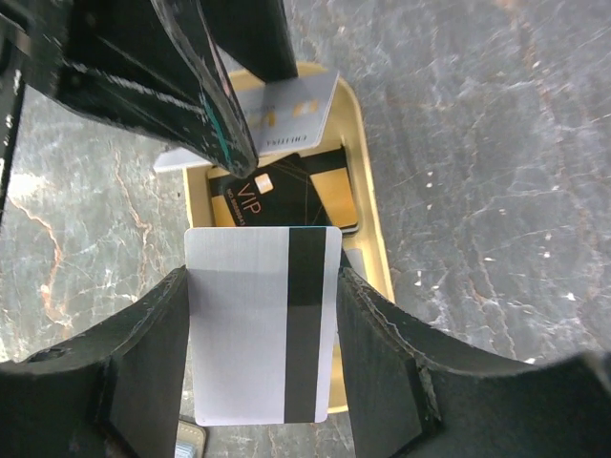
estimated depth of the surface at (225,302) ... 14 centimeters.
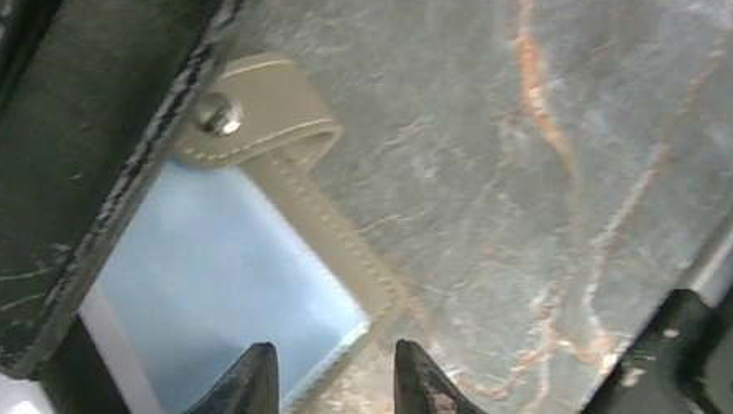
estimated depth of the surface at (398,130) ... 19 centimeters.
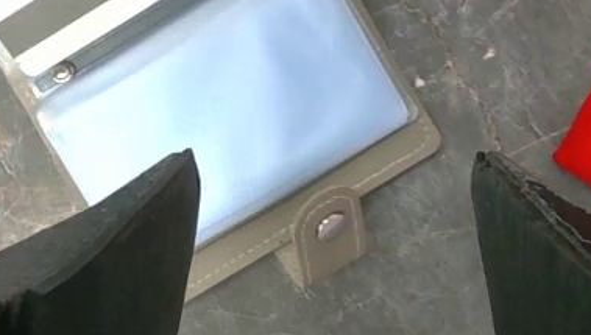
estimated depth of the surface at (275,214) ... 22 centimeters.
